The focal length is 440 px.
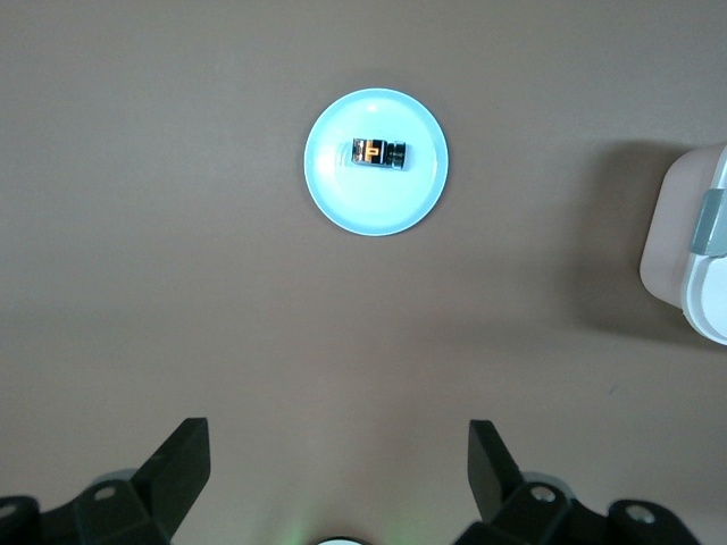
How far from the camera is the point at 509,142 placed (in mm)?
570

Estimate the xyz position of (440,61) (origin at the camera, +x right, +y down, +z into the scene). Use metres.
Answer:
(0.093, -0.274, 0.557)

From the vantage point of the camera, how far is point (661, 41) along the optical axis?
53.9 centimetres

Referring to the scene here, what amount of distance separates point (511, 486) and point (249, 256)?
546mm

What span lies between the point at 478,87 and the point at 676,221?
0.932ft

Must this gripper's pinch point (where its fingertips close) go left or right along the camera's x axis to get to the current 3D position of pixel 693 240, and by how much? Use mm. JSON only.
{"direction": "right", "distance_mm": 340}

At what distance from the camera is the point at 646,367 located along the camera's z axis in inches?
24.13

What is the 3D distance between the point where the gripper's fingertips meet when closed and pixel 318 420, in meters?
0.515

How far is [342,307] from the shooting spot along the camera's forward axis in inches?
24.43

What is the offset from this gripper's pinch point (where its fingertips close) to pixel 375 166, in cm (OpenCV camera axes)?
(2.1, -20.5, 40.1)

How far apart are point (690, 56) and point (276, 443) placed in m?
0.760

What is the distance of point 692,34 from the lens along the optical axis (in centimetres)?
53.6

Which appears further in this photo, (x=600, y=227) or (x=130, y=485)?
(x=600, y=227)

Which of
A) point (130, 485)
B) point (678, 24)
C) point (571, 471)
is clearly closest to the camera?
point (130, 485)

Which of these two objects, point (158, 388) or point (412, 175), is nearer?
point (412, 175)

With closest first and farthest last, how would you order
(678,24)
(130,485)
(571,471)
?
(130,485), (678,24), (571,471)

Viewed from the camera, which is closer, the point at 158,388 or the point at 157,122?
the point at 157,122

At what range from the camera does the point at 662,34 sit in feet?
1.763

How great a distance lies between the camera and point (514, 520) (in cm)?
9.4

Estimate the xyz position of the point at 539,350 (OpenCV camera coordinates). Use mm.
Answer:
(242, 102, 617)

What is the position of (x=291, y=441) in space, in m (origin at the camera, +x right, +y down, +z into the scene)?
(-0.114, 0.247, 0.662)

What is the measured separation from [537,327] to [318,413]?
0.339 metres

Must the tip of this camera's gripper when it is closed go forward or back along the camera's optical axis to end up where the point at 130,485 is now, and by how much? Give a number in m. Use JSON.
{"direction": "back", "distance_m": 0.056}

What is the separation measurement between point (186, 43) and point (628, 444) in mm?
826

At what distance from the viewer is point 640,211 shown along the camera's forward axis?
576 mm

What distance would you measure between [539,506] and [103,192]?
67.4 cm

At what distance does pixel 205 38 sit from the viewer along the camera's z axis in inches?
22.30
